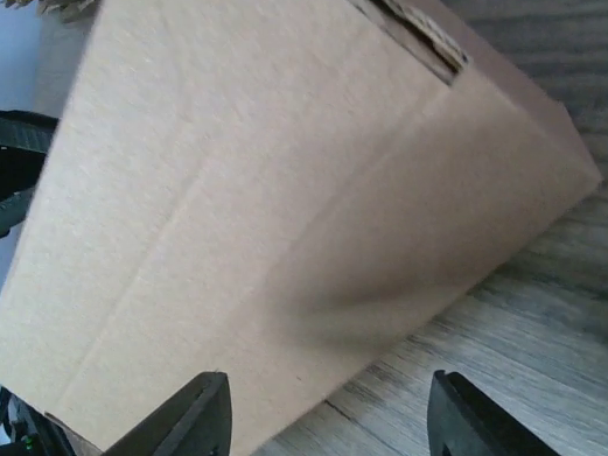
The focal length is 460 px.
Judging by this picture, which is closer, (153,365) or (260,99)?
(260,99)

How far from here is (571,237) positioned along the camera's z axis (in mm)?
113

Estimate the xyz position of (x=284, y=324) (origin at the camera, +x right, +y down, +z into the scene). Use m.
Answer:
(-0.005, 0.025, 0.118)

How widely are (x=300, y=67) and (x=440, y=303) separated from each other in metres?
0.06

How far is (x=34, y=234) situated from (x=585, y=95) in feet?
0.49

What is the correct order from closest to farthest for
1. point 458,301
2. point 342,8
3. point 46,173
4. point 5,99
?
1. point 342,8
2. point 46,173
3. point 458,301
4. point 5,99

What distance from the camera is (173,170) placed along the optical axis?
103mm

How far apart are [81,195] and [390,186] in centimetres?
7.6

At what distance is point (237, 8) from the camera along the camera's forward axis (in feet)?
0.27

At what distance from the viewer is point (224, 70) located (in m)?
0.09

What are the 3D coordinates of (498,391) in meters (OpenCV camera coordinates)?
(0.055, 0.046, 0.124)

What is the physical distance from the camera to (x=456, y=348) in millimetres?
135

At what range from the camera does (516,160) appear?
8.3cm

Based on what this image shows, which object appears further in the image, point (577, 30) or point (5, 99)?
point (5, 99)

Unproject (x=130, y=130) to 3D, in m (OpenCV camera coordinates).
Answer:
(-0.038, -0.021, 0.101)

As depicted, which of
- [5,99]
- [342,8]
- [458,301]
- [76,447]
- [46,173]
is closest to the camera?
[342,8]

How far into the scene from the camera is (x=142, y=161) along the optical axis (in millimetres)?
104

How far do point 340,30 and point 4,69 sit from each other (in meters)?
0.67

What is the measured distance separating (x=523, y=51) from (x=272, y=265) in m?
0.09

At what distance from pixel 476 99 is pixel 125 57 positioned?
0.225 ft

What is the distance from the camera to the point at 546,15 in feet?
0.40

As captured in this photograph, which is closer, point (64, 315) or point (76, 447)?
point (64, 315)

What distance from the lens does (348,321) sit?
11.3 centimetres
